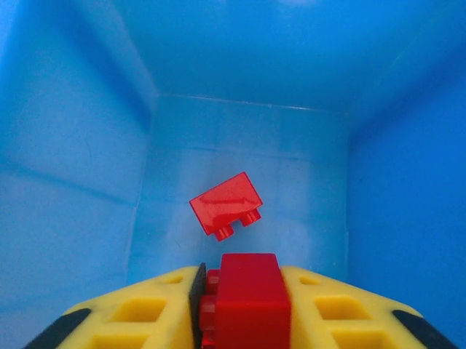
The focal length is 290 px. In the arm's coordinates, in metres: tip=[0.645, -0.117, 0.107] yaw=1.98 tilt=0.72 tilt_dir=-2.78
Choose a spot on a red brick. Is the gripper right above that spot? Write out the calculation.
Red brick: pixel (247, 291)
Where the gripper would land: (240, 282)
Error right in the picture ≈ 0.002 m
Error up in the picture ≈ -0.001 m
Picture right, in the arm's axes = (cos(yaw), sin(yaw)) = (cos(1.98), sin(1.98)) = (-0.398, 0.917)
Picture up, in the arm's axes = (-sin(yaw), cos(yaw)) = (-0.917, -0.398)
Move = error right * picture right + error up * picture up = 0.002 * (-0.398, 0.917) + (-0.001) * (-0.917, -0.398) = (0.000, 0.002) m
New position = tip + move = (0.645, -0.117) + (0.000, 0.002) = (0.645, -0.115) m
Length of the move = sqrt(0.000^2 + 0.002^2) = 0.002 m
Lined up (within 0.02 m)? 0.002 < 0.02, so yes
